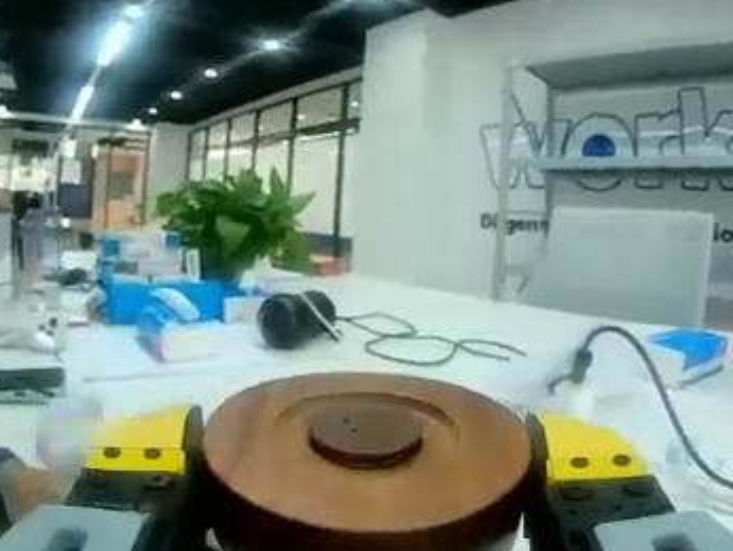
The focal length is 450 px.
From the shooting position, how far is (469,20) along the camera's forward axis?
117.85 inches

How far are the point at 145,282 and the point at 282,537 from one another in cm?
78.0

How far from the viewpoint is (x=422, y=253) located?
10.915ft

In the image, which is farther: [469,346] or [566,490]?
[469,346]

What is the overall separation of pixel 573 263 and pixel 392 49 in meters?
2.884

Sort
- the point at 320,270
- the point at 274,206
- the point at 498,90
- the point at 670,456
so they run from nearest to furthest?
the point at 670,456
the point at 274,206
the point at 320,270
the point at 498,90

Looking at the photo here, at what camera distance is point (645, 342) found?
568 mm

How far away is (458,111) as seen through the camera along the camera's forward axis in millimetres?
3149

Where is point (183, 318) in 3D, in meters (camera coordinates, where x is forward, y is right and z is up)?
(0.611, -0.263, -0.070)

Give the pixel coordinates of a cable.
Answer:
(698, 456)

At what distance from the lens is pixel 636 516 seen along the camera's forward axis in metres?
0.060

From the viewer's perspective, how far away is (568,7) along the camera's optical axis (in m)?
2.385

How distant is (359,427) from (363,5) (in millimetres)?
3759

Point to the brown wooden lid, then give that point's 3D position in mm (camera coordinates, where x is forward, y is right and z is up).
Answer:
[365,482], at (81, 0, -40)

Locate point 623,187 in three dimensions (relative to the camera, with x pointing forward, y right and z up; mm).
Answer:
(2273, 1503, 466)

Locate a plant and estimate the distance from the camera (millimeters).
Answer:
(229,227), 849 millimeters

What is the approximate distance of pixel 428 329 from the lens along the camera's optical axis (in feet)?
2.836

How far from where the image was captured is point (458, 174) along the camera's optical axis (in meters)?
3.189

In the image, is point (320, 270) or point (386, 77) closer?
point (320, 270)

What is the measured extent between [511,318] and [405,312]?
236mm
